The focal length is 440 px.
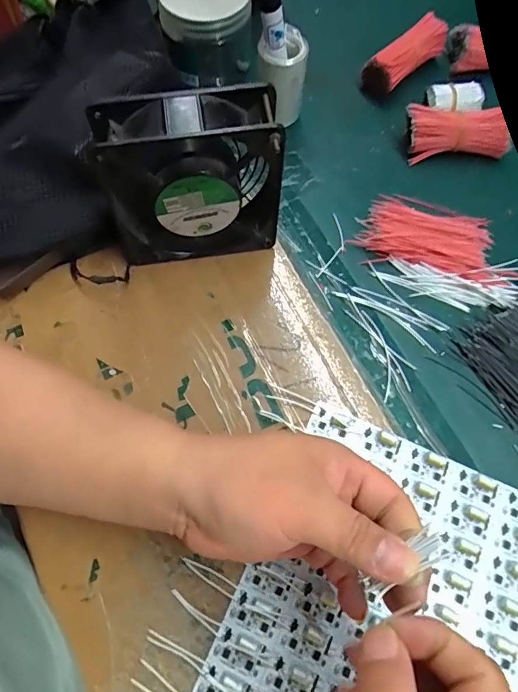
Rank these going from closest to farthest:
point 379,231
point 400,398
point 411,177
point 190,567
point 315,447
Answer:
1. point 315,447
2. point 190,567
3. point 400,398
4. point 379,231
5. point 411,177

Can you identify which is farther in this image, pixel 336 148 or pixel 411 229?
pixel 336 148

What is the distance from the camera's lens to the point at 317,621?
0.892 feet

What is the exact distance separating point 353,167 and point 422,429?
0.244m

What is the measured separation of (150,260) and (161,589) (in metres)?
0.246

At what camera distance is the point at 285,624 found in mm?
272

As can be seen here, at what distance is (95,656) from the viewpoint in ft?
0.860

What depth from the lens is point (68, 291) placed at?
0.355m

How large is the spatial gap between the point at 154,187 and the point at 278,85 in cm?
17.1

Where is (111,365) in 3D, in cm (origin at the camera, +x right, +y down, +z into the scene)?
(-11.3, 1.5, 33.3)

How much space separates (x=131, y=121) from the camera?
0.282 m

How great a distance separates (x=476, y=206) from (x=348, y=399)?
0.708 feet

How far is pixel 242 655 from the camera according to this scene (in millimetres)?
265

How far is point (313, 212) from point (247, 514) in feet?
0.924

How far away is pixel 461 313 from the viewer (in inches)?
14.17

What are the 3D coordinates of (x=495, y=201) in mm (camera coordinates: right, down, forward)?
(207, -126, 402)

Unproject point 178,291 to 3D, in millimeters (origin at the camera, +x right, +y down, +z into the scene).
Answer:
(-66, -44, 361)

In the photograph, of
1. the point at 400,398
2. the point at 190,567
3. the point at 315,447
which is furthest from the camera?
the point at 400,398

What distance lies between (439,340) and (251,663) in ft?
0.860

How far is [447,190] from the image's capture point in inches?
16.22

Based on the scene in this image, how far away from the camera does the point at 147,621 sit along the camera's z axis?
269mm

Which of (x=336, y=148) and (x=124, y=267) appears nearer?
(x=124, y=267)

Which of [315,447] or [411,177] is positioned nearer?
[315,447]
